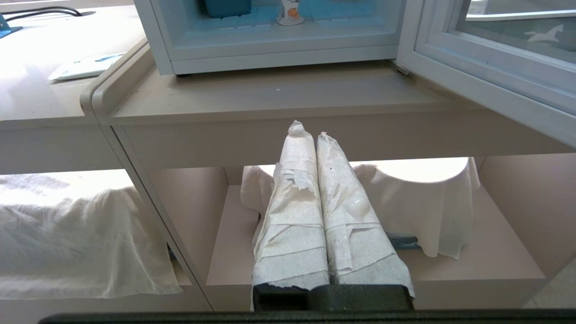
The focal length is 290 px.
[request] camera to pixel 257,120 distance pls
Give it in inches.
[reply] 15.3
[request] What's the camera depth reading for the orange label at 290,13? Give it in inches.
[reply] 16.9
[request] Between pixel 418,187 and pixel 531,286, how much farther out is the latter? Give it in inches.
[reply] 4.5
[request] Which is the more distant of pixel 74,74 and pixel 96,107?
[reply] pixel 74,74
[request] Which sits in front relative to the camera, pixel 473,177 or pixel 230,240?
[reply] pixel 473,177
